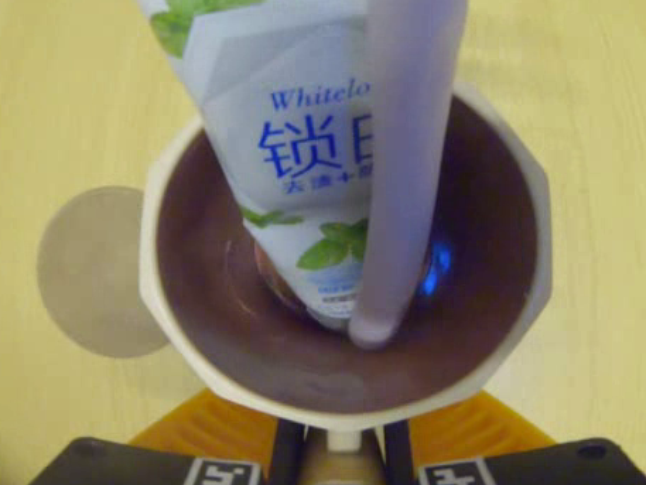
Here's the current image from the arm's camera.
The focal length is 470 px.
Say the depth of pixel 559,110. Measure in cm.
Pixel 559,110 is at a depth of 19.8 centimeters.

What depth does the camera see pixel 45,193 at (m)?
Pixel 45,193 is at a depth of 0.208 meters.

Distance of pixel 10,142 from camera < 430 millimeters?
Yes.

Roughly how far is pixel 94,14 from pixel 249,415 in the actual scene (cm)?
The vector from pixel 94,14 to pixel 249,415 has a length of 28.2 centimeters.

